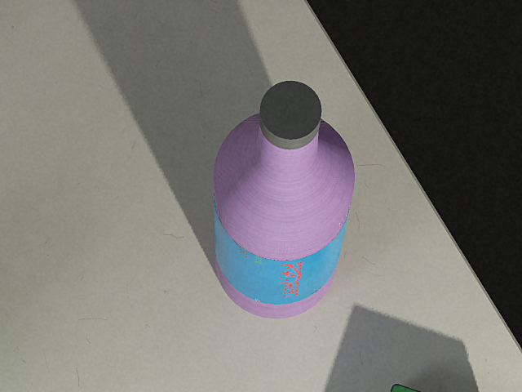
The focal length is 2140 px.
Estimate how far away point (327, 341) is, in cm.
131.3
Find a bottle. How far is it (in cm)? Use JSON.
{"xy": [281, 204], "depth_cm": 111.1}
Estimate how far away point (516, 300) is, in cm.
226.7
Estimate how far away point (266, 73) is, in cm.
135.9
